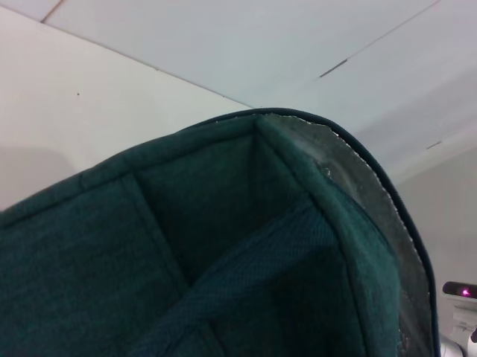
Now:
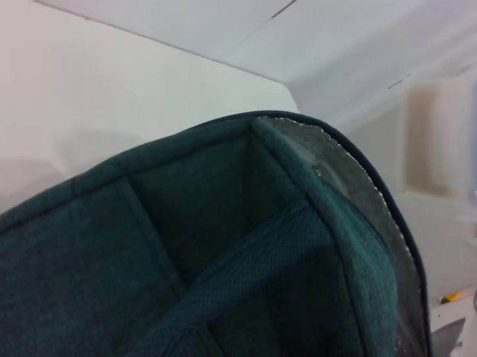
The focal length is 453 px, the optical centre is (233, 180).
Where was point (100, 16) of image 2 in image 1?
[168, 74]
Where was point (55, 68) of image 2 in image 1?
[130, 117]
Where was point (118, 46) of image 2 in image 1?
[182, 100]
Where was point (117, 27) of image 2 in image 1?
[181, 83]
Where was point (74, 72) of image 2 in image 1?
[145, 122]
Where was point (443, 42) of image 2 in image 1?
out of view
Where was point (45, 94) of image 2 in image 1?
[121, 140]
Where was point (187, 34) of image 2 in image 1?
[242, 93]
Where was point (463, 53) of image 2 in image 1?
out of view
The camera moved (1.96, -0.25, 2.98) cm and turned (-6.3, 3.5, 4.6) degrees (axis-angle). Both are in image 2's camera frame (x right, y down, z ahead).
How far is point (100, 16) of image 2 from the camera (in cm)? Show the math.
In image 1: (168, 74)
Lens distortion: small
With the camera's turn undone = (168, 74) rotated by (6.3, -3.5, -4.6) degrees = (126, 25)
Shift in x = 126 - 100 = 26 px
Pixels from centre = 126 - 233 = -107 px
Depth = (focal length * move right - pixels from centre * move ahead) / shift = (453 * 1.96 - (-107) * 2.98) / 26 = (887.88 - (-318.86)) / 26 = 1206.74 / 26 = 46.4 cm
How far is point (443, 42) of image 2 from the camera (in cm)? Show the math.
In image 1: out of view, so can't triangulate
Depth by eye: about 102.1 cm
